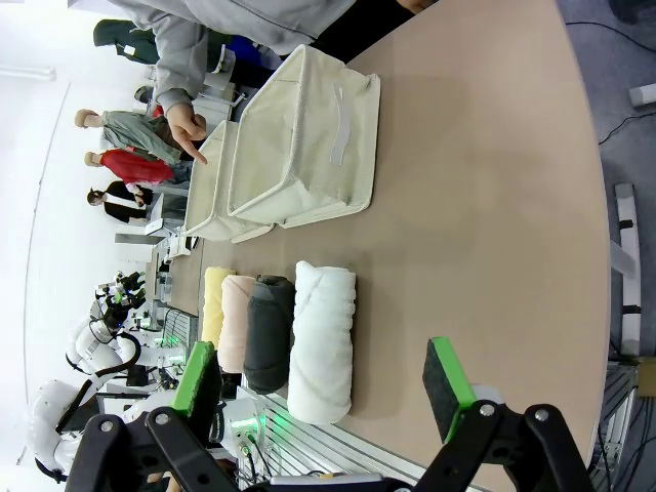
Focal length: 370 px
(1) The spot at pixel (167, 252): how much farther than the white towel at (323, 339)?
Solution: 2728 mm
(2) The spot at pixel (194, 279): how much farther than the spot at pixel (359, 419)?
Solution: 1843 mm
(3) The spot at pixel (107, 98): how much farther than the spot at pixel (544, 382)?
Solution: 4060 mm
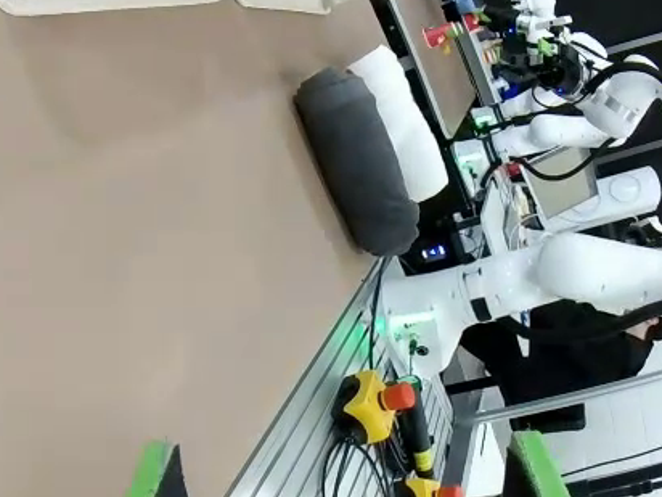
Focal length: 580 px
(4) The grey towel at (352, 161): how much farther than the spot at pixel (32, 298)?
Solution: 335 mm
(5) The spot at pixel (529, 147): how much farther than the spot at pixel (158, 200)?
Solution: 1605 mm
